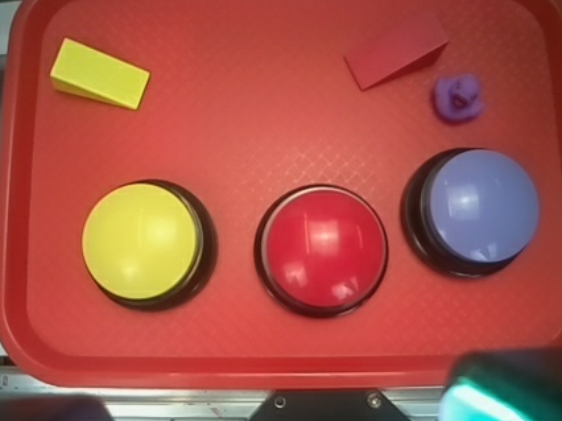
Project the centers of the red wedge block @ x=397, y=49 and the yellow button @ x=147, y=243 onto the image's horizontal axis. Which end of the resulting interval, left or right, comes from the red wedge block @ x=397, y=49?
(1) right
(2) left
=> 1
Held up as a printed transparency and seen from its reverse side, which side of the yellow button @ x=147, y=243 would the blue-purple button @ x=474, y=210 be on, left or right?
(1) left
(2) right
=> 1
Moving from the red button @ x=321, y=250 to the yellow wedge, does the horizontal pixel coordinate increase?
(1) yes
(2) no
=> 2
If the red button @ x=321, y=250 and the blue-purple button @ x=474, y=210 traded places, would the red button @ x=321, y=250 then be on the right or left of the blue-purple button @ x=474, y=210 in the photo?
(1) left
(2) right
=> 2
